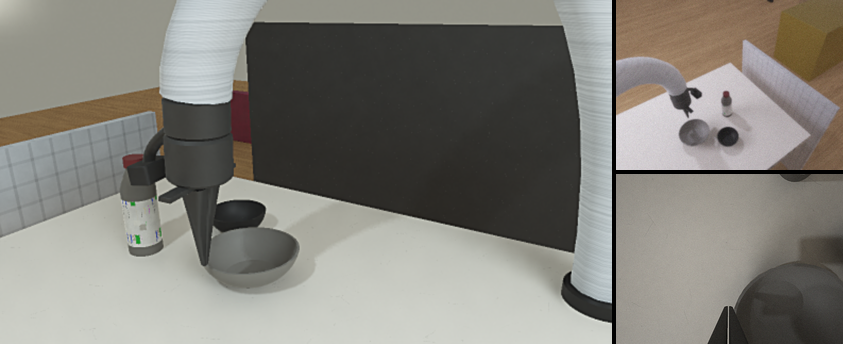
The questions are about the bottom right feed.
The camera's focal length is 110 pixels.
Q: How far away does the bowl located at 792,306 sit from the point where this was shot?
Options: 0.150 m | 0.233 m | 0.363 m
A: 0.150 m
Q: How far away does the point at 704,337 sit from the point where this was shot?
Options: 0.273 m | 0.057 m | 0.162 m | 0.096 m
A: 0.162 m
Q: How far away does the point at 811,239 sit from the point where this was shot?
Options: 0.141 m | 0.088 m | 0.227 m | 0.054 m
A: 0.141 m
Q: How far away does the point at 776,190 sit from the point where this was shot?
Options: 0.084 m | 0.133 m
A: 0.133 m
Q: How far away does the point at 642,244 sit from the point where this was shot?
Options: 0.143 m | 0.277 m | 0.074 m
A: 0.143 m
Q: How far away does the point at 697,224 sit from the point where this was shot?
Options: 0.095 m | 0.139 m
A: 0.139 m
